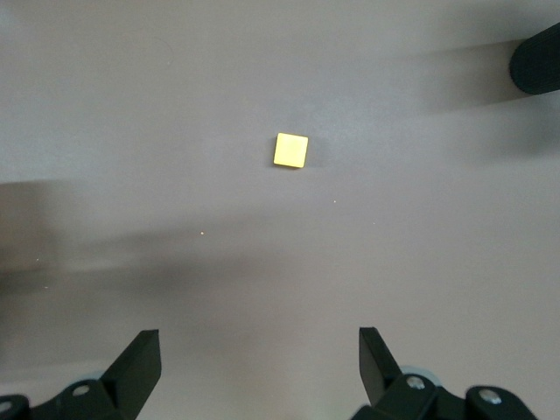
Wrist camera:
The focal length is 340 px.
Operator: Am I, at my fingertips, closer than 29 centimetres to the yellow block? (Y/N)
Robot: N.
